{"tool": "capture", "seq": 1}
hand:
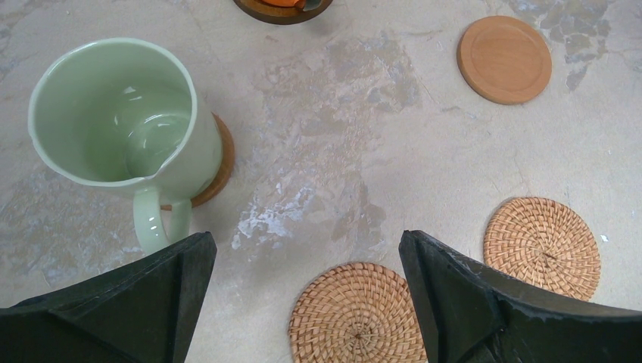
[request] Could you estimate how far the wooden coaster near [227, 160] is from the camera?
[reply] approximately 265 mm
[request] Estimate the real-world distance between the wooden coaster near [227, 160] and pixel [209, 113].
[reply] approximately 59 mm
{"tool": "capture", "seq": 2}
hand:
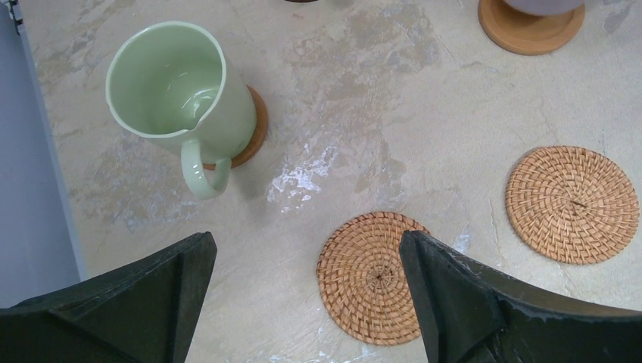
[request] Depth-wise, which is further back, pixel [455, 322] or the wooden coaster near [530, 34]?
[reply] the wooden coaster near [530, 34]
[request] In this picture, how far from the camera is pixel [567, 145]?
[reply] approximately 273 mm
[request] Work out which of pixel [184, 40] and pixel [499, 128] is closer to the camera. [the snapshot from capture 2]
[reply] pixel [184, 40]
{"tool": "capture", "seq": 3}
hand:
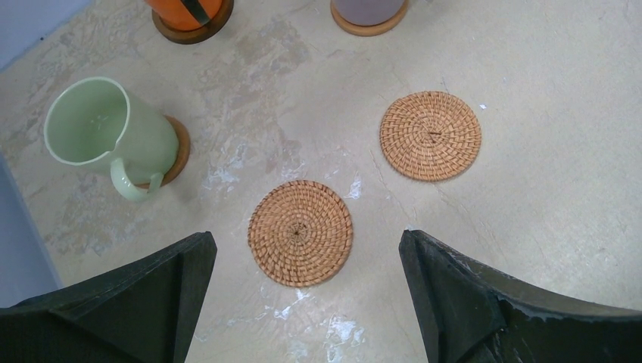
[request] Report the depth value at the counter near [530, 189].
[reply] approximately 306 mm
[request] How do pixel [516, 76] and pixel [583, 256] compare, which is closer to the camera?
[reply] pixel [583, 256]
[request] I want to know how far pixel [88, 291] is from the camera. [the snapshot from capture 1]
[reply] approximately 79 mm
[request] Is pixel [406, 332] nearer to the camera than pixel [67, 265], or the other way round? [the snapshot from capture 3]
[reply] pixel [406, 332]
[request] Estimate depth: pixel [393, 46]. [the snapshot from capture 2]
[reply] approximately 309 mm
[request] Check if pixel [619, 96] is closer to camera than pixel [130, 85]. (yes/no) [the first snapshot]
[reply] no
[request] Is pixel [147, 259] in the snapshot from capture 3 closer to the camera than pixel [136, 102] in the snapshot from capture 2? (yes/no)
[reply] yes
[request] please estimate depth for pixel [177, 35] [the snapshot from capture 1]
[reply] approximately 290 mm
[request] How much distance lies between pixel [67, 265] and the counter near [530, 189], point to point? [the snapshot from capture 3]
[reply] approximately 503 mm
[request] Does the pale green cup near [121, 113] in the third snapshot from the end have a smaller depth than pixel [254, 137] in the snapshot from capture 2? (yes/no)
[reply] yes
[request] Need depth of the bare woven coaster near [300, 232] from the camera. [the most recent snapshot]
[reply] approximately 328 mm
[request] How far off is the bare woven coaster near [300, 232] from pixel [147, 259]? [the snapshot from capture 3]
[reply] approximately 227 mm
